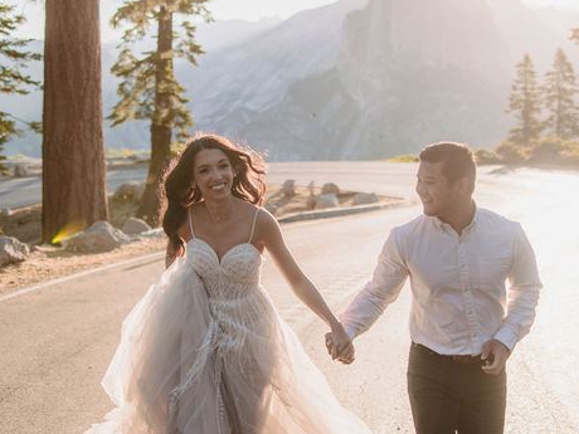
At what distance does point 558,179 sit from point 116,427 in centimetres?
3135

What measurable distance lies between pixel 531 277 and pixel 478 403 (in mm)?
614

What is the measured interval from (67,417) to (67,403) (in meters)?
0.27

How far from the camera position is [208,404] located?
323 cm

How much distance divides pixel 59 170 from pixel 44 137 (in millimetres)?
703

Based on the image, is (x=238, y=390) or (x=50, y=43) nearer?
(x=238, y=390)

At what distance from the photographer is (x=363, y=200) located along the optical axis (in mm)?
24294

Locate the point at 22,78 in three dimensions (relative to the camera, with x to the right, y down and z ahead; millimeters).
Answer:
(-5907, -3042, 14305)

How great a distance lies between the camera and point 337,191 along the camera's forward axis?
27.6 meters

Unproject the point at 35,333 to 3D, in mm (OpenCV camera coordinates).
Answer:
(-2569, 1177, 6796)

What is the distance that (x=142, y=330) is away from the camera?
3481mm

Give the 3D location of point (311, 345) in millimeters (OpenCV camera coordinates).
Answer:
(181, 1179, 6564)

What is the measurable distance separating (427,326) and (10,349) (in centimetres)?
445

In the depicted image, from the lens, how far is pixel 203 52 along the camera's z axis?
19697mm

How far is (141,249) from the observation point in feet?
40.6

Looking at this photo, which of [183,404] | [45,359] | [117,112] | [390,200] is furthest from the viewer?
[390,200]

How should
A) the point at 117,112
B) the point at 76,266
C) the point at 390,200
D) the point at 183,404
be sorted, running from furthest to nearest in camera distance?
the point at 390,200
the point at 117,112
the point at 76,266
the point at 183,404

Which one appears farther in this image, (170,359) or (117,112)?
(117,112)

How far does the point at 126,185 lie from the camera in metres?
26.1

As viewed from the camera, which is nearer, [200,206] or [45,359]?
[200,206]

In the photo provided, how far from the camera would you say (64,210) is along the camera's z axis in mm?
12164

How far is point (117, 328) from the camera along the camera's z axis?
7106mm

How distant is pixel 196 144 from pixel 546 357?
4.42m
